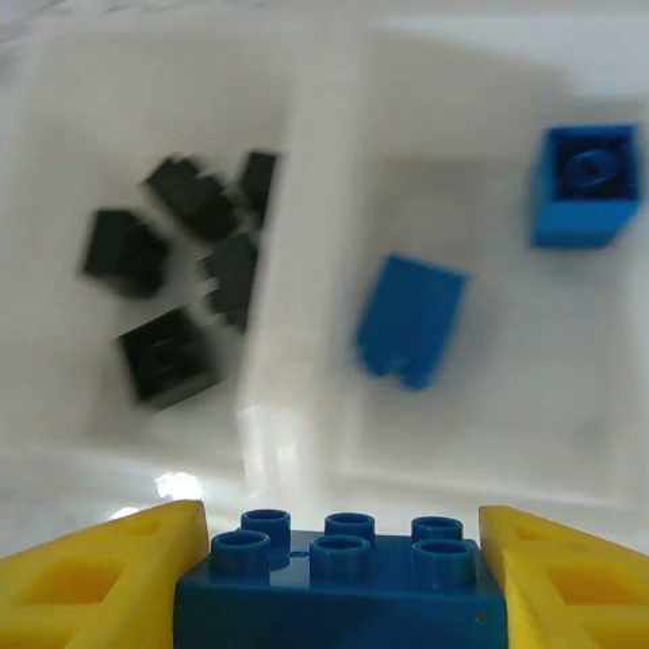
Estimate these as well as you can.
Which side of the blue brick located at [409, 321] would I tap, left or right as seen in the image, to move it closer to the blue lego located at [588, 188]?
Left.

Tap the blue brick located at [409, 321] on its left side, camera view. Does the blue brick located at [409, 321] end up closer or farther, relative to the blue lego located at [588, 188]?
Closer.

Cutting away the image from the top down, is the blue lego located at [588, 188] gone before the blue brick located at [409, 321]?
Yes.

